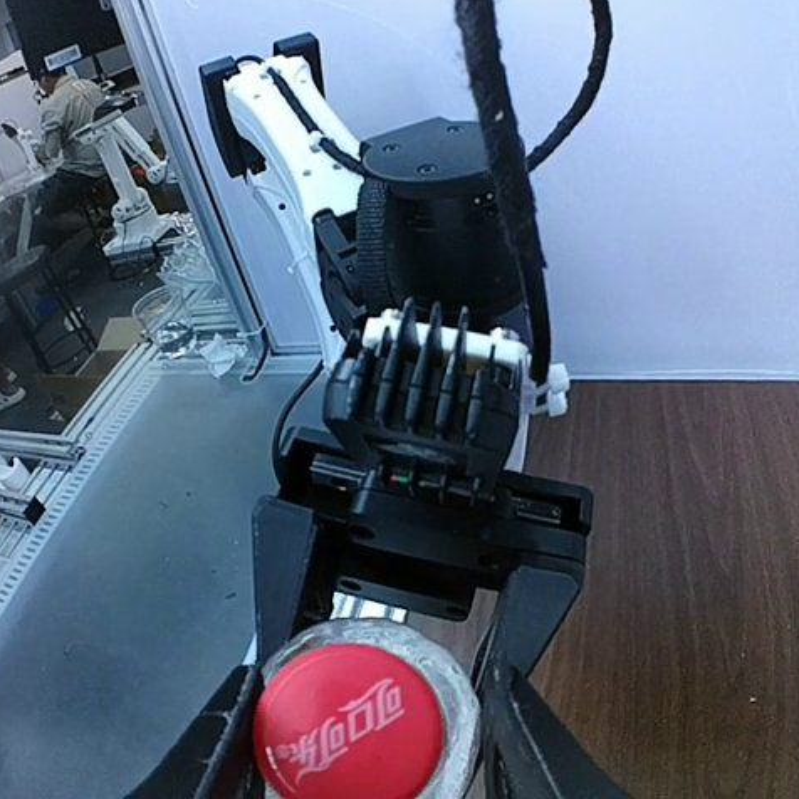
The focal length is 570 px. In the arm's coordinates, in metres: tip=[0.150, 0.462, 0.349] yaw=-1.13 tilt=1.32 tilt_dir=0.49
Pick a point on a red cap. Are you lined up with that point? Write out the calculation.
Red cap: at (349, 724)
Where the gripper would land if it went straight down: (376, 697)
Offset right in the picture ~ -0.001 m
Offset up in the picture ~ -0.011 m
Picture right, in the arm's axes = (cos(yaw), sin(yaw)) = (cos(-1.13), sin(-1.13)) = (0.427, -0.904)
Picture up, in the arm's axes = (-sin(yaw), cos(yaw)) = (0.904, 0.427)
Move = offset right * picture right + offset up * picture up = -0.001 * (0.427, -0.904) + (-0.011) * (0.904, 0.427) = (-0.010, -0.004) m
Target = tip + move = (0.150, 0.462) + (-0.010, -0.004) = (0.140, 0.458) m
Length of the move = sqrt((-0.010)**2 + (-0.004)**2) = 0.011 m
Lined up (within 0.02 m)? 0.011 < 0.02, so yes
